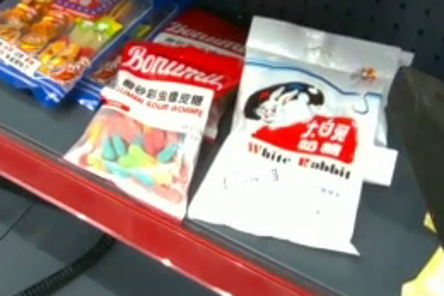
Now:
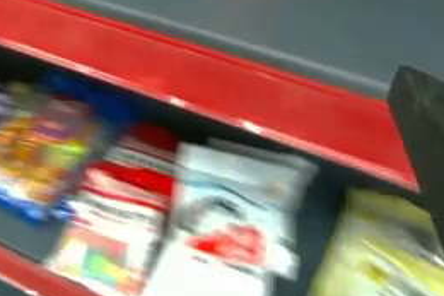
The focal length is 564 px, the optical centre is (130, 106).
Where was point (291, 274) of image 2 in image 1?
[392, 187]
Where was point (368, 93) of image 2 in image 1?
out of view
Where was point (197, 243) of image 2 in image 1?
[268, 137]
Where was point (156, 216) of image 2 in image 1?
[207, 98]
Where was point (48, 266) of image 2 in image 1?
[72, 160]
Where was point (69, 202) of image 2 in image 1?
[100, 88]
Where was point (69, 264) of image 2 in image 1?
[97, 157]
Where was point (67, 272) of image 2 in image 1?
[95, 168]
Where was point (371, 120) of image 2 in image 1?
out of view
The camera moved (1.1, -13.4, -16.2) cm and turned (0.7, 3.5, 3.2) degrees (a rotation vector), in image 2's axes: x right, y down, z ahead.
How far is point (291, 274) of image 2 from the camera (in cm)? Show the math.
Same point in image 1: (392, 187)
Lens distortion: small
With the camera's turn undone = (392, 187) rotated by (-0.7, -3.5, -3.2) degrees = (356, 178)
Parallax in y = 178 - 274 = -96 px
Pixels from centre = 178 - 106 = 72 px
Depth = (focal length · move down - pixels from centre · move ahead) / parallax = (564 · (-13.4) - 72 · (-16.2)) / (-96) = (-7557.6 - (-1166.4)) / (-96) = -6391.2 / (-96) = 66.6 cm
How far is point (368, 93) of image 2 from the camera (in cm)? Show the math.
Same point in image 1: out of view, so can't triangulate
Depth ≈ 29.3 cm
